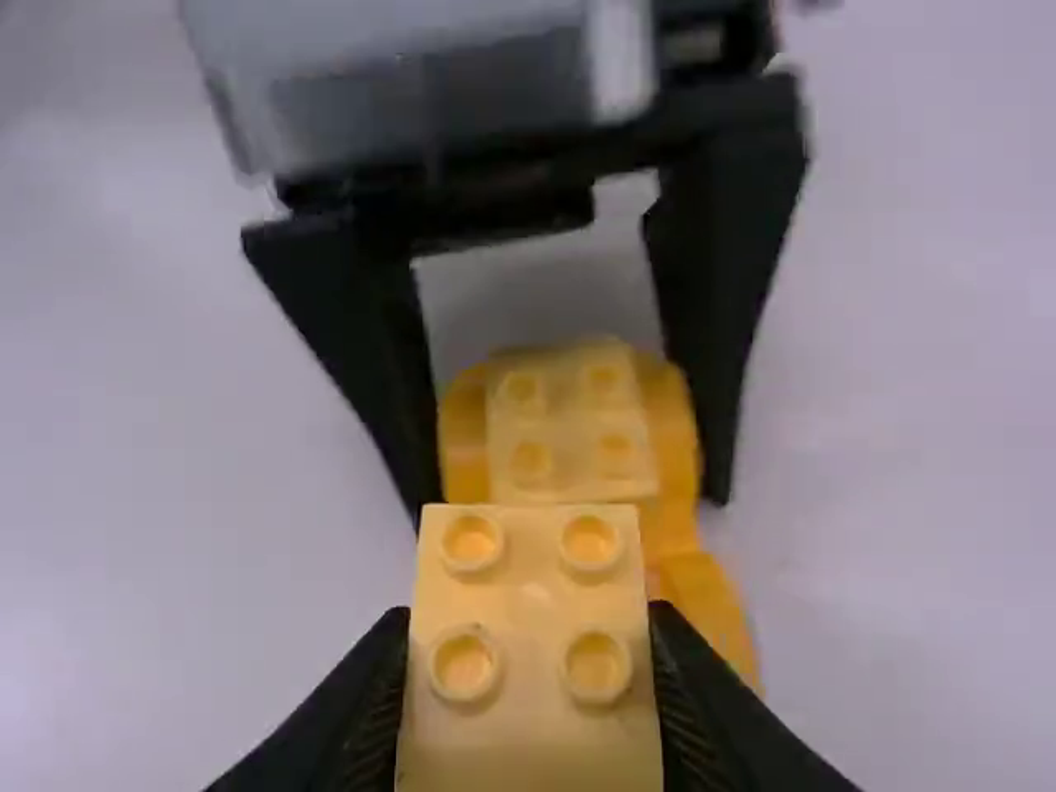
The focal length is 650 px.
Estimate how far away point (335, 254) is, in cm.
11.4
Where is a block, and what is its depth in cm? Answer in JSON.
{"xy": [530, 660], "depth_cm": 8.2}
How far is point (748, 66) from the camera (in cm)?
11.9
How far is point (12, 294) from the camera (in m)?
0.220
